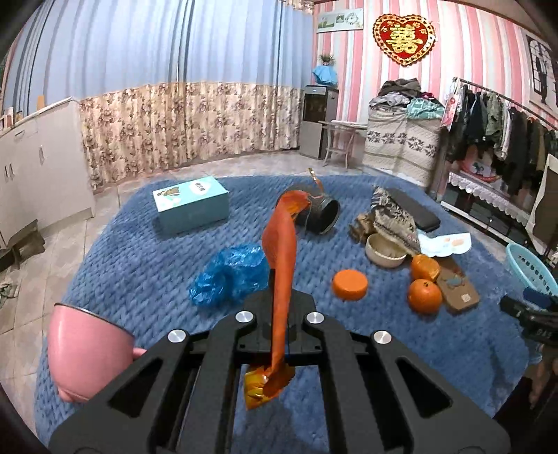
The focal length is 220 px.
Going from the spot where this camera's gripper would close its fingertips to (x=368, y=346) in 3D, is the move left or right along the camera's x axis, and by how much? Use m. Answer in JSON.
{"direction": "right", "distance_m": 0.034}

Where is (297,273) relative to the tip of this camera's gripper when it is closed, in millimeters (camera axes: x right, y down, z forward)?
(22, 25, 116)

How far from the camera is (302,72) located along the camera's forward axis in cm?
257.8

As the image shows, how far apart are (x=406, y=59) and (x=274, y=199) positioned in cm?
274.5

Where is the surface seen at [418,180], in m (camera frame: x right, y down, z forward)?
(1.384, -0.422, 1.797)

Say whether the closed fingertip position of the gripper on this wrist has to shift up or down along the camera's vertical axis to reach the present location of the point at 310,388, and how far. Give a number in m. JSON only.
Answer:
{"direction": "down", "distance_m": 0.098}

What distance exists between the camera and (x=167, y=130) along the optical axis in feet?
6.165

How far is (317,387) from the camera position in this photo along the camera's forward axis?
0.439ft

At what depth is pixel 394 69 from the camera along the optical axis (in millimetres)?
1848

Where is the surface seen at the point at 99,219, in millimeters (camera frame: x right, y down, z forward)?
(-1345, -23, 1202)

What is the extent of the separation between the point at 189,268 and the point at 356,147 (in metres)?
2.695

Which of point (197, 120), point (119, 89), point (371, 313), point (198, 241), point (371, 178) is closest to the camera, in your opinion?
point (371, 313)

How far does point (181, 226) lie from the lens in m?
0.292

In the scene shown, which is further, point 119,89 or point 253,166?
point 253,166

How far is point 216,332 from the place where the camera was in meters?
0.069

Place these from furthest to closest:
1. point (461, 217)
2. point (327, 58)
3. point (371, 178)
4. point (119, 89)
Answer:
point (327, 58) → point (461, 217) → point (119, 89) → point (371, 178)

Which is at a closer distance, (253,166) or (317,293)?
(317,293)

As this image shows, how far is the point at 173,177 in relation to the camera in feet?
6.346

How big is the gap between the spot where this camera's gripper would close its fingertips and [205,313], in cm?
10.6

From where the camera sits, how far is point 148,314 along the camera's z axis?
172mm

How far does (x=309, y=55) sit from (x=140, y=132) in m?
2.578

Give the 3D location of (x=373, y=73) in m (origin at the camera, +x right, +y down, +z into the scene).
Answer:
(1.205, -1.904, 2.070)

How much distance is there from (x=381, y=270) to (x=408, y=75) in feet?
8.955

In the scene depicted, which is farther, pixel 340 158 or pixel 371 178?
pixel 340 158

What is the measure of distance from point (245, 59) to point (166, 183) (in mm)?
2446

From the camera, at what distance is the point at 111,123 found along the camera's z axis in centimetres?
143.9

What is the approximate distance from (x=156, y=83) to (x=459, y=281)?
2464mm
